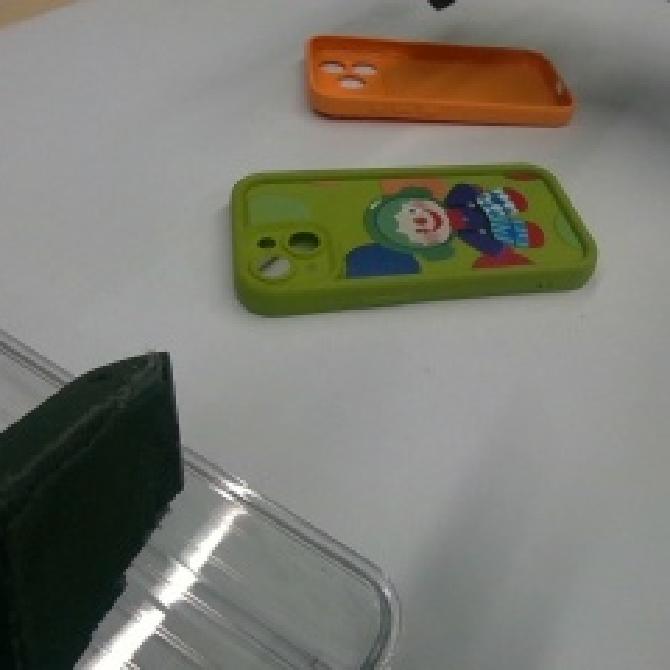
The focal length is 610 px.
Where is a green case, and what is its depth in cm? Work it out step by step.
Location: (386, 235)
Edges: (233, 247), (578, 222)
Size in pixels = √((578 - 233)² + (247 - 222)²) = 346 px
True size ≈ 14.9 cm
Depth = focal length × true size / size in pixels = 610 × 14.9 / 346 = 26.3 cm
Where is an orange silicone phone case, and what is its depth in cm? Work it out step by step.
Location: (375, 76)
Edges: (307, 75), (566, 86)
Size in pixels = √((566 - 307)² + (86 - 75)²) = 259 px
True size ≈ 15.4 cm
Depth = focal length × true size / size in pixels = 610 × 15.4 / 259 = 36.3 cm
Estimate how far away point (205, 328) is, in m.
0.224
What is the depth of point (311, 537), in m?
0.179
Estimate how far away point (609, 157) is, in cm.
33.5
